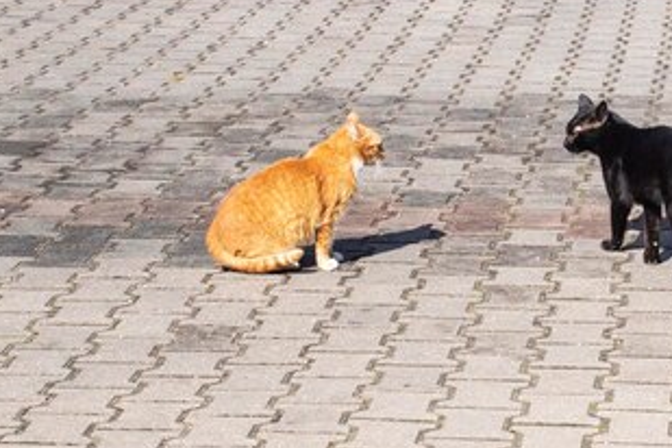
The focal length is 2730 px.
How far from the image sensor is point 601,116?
36.2ft

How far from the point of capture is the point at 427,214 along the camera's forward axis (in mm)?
12002

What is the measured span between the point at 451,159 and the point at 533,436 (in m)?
4.37

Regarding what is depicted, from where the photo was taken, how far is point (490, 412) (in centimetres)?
911

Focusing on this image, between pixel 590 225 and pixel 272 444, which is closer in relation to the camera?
pixel 272 444

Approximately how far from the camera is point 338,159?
438 inches

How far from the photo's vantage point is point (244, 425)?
9.00m

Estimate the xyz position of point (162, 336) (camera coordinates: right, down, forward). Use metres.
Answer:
(-0.64, 0.41, 10.13)

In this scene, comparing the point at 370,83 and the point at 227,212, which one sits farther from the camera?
the point at 370,83

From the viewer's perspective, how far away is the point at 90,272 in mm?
11016

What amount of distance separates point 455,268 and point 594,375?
5.26 ft

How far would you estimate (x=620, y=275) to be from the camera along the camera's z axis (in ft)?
36.0

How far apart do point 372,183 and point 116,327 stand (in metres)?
2.59

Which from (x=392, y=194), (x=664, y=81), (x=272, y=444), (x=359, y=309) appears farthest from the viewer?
(x=664, y=81)

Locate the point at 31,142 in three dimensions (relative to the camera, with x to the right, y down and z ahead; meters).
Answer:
(-1.49, -0.40, 13.48)

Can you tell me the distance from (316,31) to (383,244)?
210 inches

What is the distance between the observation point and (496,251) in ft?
37.2

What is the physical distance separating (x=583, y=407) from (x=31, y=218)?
3.58 metres

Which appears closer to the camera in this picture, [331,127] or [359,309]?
[359,309]

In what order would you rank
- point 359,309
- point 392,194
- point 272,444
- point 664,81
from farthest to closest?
point 664,81, point 392,194, point 359,309, point 272,444

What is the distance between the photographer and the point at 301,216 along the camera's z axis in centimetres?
1092

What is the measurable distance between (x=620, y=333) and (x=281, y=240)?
5.13ft

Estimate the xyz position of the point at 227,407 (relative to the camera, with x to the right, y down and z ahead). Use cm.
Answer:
(-37, 62, 921)
